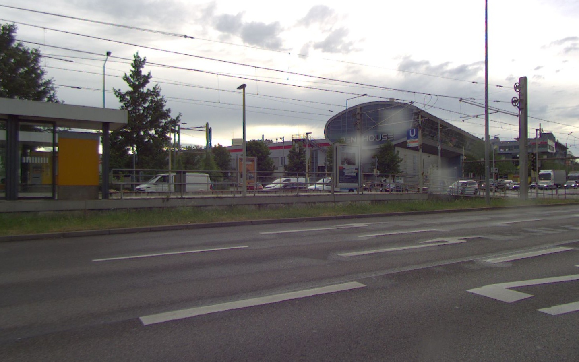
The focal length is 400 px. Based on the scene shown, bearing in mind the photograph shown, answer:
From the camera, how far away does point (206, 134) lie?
1906 inches

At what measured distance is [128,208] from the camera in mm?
12254

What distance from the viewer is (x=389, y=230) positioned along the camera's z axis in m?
10.4

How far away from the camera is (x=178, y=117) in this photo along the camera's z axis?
3730 centimetres

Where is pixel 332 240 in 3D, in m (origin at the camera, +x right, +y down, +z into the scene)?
(0.93, 1.26, 8.68)

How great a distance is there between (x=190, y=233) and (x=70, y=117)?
5765mm

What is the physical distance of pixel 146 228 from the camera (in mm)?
10167

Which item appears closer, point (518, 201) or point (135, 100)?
point (518, 201)

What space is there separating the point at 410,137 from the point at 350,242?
1343cm

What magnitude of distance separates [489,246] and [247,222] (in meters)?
6.36

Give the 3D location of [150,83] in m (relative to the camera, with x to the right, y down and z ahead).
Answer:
(-12.88, -8.62, 36.40)

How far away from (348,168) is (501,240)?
29.9ft

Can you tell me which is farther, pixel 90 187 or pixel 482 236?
pixel 90 187

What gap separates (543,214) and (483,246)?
8.25m

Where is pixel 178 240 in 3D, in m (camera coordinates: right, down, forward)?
(-2.39, 1.23, 8.54)

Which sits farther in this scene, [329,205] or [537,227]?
[329,205]

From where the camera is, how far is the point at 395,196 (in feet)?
63.0

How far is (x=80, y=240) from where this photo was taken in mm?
8296

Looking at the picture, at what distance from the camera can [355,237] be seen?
913cm

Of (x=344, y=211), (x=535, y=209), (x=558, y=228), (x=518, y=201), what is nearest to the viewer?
(x=558, y=228)

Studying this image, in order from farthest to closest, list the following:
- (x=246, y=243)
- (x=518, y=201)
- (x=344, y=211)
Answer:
(x=518, y=201)
(x=344, y=211)
(x=246, y=243)

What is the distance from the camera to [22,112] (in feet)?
36.2

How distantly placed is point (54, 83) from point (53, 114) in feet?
75.8
